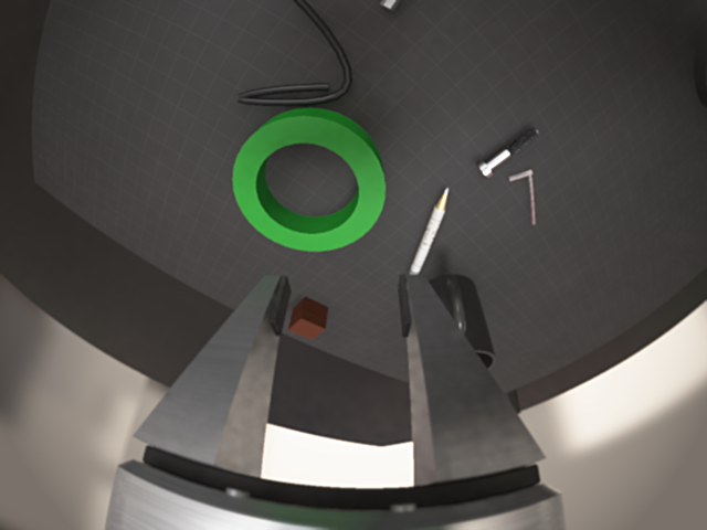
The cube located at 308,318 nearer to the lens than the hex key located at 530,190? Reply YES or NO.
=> NO.
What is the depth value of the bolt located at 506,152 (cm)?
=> 17.4 cm.
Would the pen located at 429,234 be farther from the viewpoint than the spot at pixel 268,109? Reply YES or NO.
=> YES.
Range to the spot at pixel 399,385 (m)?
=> 2.419 m.
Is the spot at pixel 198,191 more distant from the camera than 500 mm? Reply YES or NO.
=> NO.
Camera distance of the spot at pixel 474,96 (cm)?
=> 15.8 cm.
